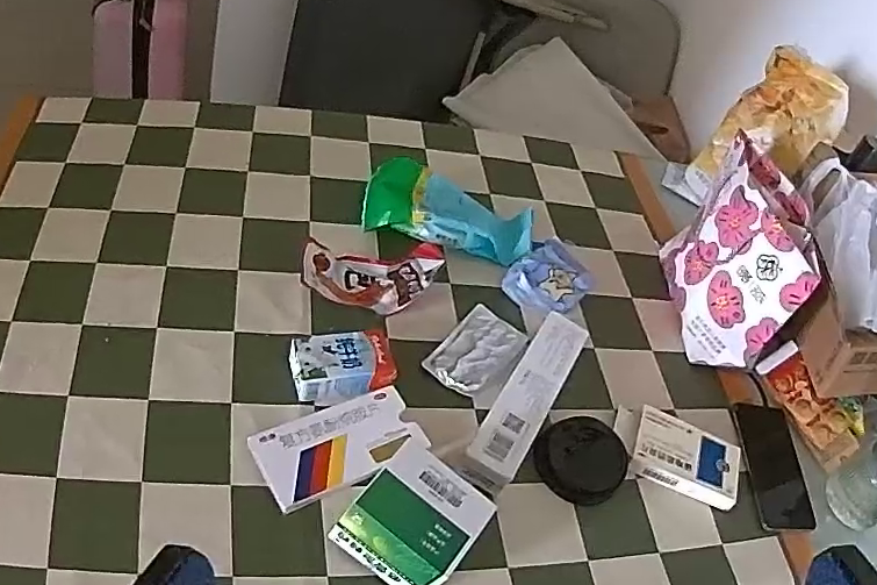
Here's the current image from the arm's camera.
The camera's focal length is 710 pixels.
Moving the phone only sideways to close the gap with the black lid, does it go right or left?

left

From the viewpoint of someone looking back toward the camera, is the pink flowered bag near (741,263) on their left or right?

left

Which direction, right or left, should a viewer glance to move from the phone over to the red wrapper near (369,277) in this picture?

left

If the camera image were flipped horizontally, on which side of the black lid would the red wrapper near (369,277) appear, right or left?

right

